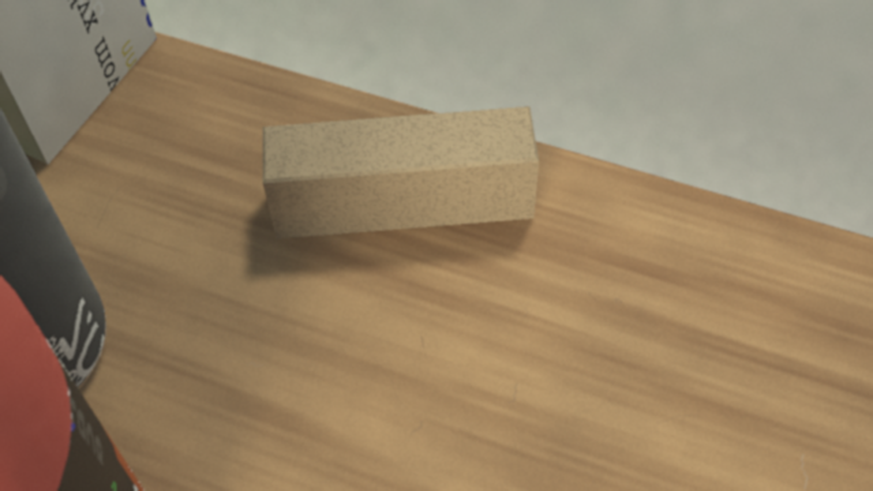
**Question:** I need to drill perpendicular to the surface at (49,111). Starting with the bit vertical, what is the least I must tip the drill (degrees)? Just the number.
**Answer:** 90

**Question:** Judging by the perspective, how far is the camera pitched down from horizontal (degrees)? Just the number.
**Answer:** 58

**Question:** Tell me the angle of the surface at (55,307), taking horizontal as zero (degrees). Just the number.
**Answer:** 90

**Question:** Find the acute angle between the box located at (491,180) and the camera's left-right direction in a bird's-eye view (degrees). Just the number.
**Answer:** 5

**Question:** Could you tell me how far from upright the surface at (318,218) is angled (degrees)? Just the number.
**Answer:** 0

